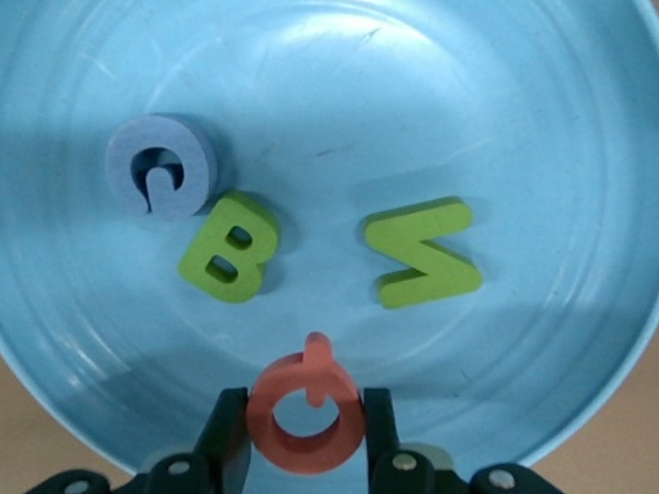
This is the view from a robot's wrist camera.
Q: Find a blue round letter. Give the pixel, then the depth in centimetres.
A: (163, 166), 16.3 cm
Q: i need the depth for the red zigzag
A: This image doesn't seem to have a red zigzag in it.
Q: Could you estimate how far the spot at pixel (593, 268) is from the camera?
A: About 16.4 cm.
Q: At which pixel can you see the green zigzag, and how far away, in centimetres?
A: (423, 251), 16.4 cm
